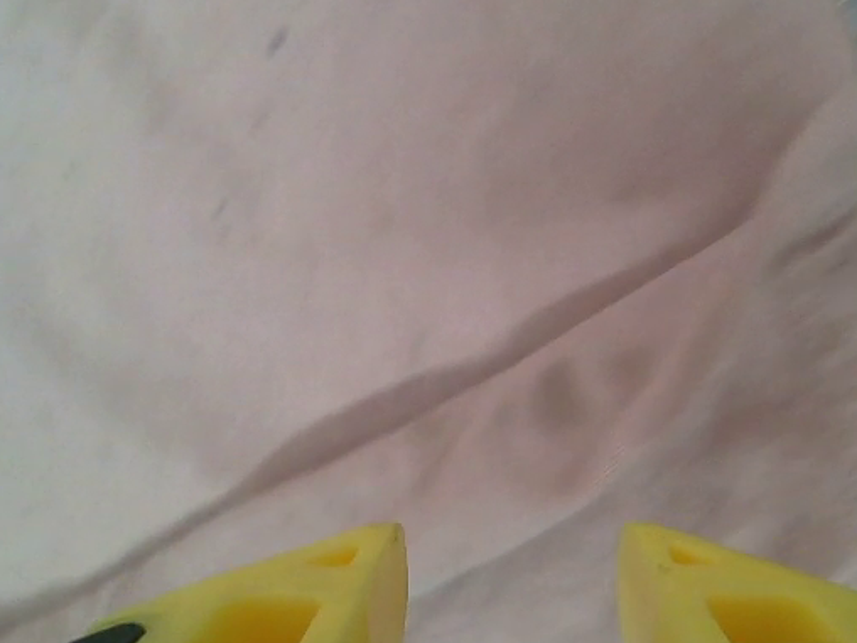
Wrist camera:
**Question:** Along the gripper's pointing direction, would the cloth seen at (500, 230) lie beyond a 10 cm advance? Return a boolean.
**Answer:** false

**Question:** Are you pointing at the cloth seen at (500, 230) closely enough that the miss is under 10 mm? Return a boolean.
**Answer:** false

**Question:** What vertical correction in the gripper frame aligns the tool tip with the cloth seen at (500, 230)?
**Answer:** 2.3 cm up

